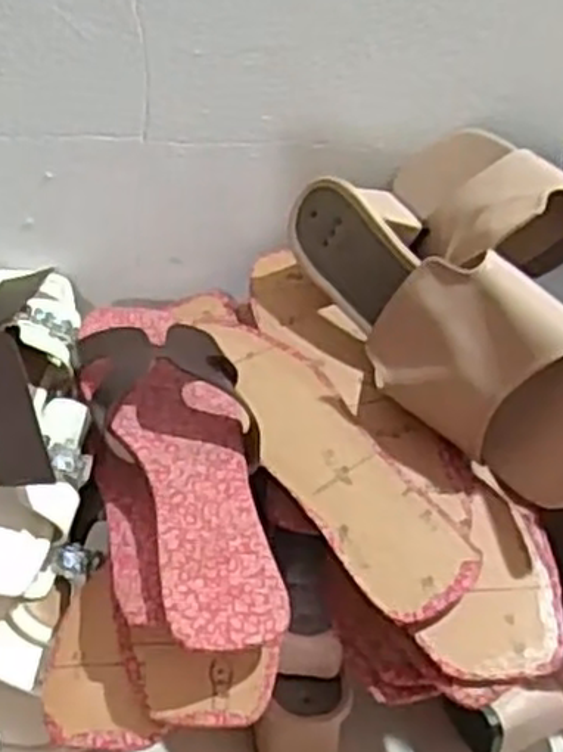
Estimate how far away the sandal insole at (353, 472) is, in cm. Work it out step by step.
Endpoints: (201, 323), (448, 604)
Actual size ≈ 20.7 cm
Size in pixels = √((448 − 201)² + (604 − 323)²) = 374 px
Focal length ≈ 970 px
Distance from the camera = focal length × actual size ÷ size in pixels = 970 × 20.7 ÷ 374 = 53.7 cm
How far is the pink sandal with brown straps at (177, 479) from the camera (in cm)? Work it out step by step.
Endpoints: (154, 309), (209, 652)
Actual size ≈ 18.4 cm
Size in pixels = √((209 − 154)² + (652 − 309)²) = 347 px
Distance from the camera = focal length × actual size ÷ size in pixels = 970 × 18.4 ÷ 347 = 51.4 cm
